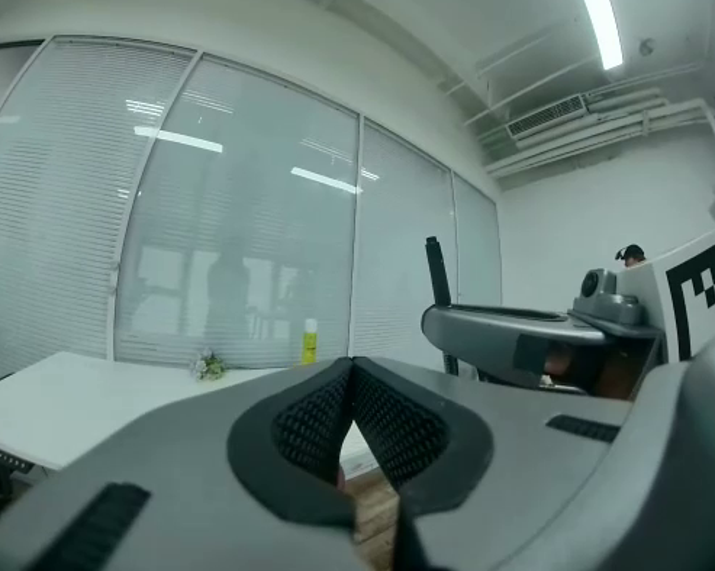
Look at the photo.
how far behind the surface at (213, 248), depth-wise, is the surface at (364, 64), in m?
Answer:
0.48 m
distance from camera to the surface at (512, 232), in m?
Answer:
2.44 m
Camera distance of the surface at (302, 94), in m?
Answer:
1.01 m
